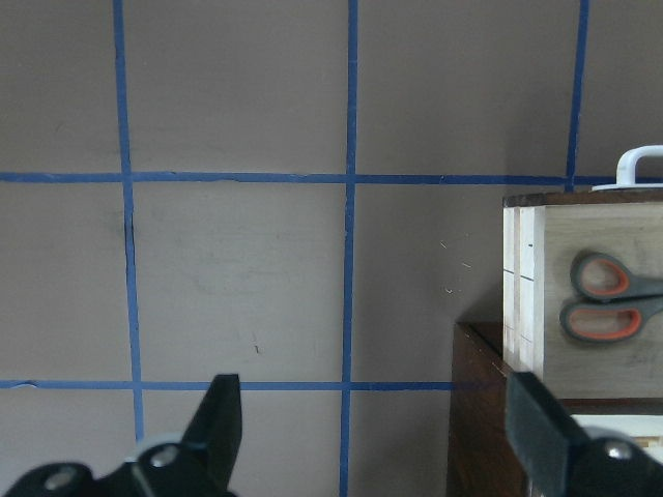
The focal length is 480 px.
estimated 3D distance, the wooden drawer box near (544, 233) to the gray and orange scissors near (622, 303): 10.6 cm
